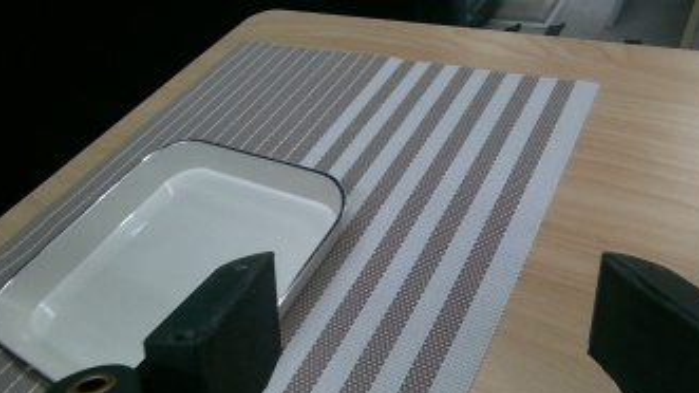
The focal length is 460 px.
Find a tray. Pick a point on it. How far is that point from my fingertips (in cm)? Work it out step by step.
Where the fingertips would meet: at (434, 280), depth ≈ 11.2 cm
Tray: at (163, 244), depth ≈ 26.0 cm
Ahead = object depth - fingertip depth = 26.0 - 11.2 = 14.8 cm
Right of the fingertips ≈ -14.2 cm
Down from the fingertips ≈ -1.2 cm
Straight-line distance = sqrt(ahead^2 + right^2 + down^2) = sqrt(14.8^2 + (-14.2)^2 + (-1.2)^2) = 20.5 cm
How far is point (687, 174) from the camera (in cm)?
22.9
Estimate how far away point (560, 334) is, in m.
0.189
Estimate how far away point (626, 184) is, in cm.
23.2
